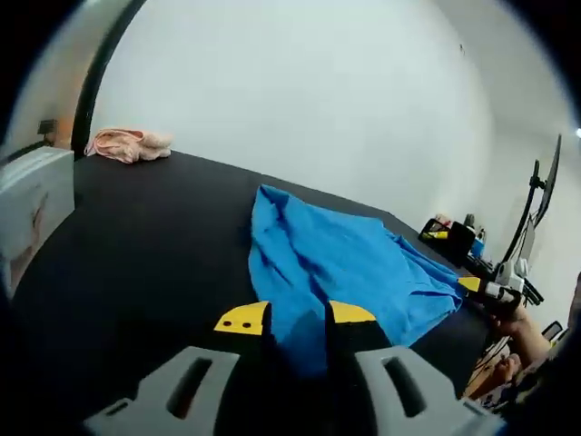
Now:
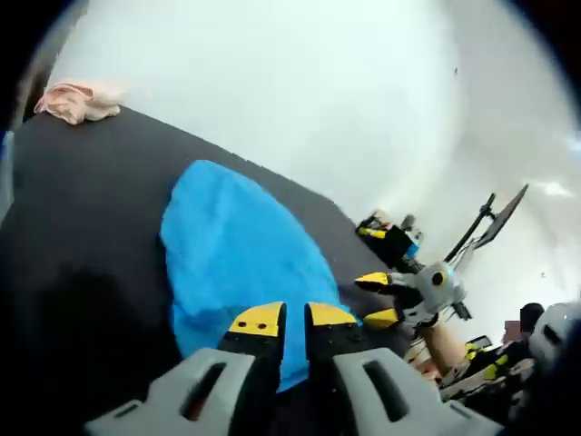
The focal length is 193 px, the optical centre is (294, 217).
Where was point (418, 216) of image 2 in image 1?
[475, 214]
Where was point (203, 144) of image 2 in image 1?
[262, 177]
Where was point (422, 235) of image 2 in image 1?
[484, 233]
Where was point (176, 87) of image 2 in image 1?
[221, 129]
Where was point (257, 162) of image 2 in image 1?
[313, 187]
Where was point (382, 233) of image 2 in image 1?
[445, 233]
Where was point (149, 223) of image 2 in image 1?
[221, 233]
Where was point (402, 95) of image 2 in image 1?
[426, 92]
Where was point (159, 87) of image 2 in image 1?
[205, 131]
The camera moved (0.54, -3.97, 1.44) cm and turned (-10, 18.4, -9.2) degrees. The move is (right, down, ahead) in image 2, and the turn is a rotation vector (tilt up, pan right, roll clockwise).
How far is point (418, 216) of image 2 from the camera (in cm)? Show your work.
Match in image 1: (475, 214)
Lens distortion: too large to triangulate
Depth by eye ≈ 208.9 cm
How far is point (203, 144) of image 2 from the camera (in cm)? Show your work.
Match in image 1: (262, 177)
Lens distortion: too large to triangulate
Depth by eye ≈ 45.7 cm
